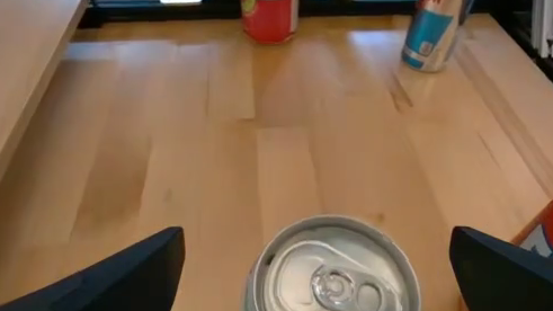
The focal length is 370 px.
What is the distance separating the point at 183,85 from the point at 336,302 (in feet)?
1.03

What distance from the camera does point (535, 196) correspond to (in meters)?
0.29

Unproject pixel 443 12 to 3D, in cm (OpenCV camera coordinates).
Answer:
(16.4, -14.0, 36.6)

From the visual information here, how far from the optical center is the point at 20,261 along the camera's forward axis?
247 millimetres

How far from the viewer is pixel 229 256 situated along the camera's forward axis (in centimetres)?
25.3

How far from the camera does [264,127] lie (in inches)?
13.43

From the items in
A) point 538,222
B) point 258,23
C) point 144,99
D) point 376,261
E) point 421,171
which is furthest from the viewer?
point 258,23

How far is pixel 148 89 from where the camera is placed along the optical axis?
0.38 metres

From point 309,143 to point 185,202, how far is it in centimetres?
12.0

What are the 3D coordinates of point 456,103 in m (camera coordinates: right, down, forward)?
(0.184, -0.053, 0.374)

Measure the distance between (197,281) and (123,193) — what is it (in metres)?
0.10

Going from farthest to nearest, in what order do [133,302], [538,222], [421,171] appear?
1. [421,171]
2. [538,222]
3. [133,302]

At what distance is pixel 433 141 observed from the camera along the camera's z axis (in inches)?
13.18

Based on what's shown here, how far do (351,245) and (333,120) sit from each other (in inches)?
9.24

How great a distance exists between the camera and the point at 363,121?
0.35 metres

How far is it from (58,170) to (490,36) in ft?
1.66

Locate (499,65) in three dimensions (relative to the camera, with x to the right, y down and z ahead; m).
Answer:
(0.255, -0.102, 0.419)

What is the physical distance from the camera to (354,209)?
282 mm

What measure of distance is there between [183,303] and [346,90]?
0.26 meters

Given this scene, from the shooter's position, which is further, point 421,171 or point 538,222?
point 421,171

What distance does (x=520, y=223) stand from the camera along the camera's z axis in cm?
27.6

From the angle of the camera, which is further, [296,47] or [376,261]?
[296,47]
